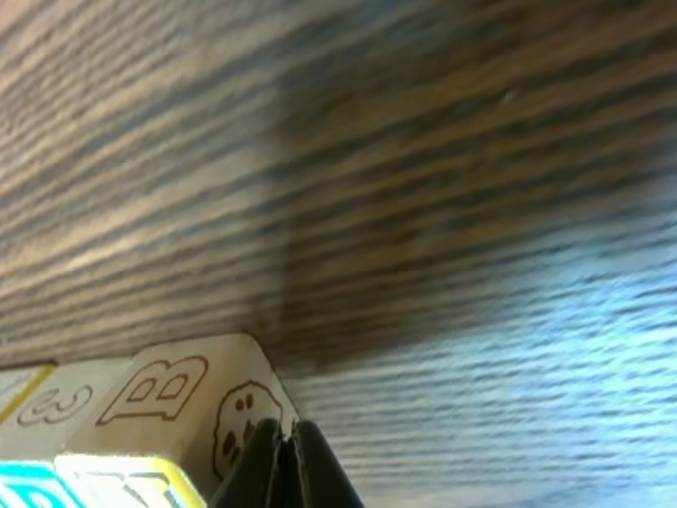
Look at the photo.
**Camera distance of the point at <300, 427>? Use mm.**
Around 88 mm.

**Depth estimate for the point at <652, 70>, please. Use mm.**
Roughly 65 mm from the viewpoint.

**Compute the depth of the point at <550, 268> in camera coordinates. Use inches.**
It's roughly 3.2 in from the lens.

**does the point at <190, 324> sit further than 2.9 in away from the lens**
Yes

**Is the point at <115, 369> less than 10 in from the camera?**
Yes

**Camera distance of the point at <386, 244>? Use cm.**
I'd say 8.6 cm.

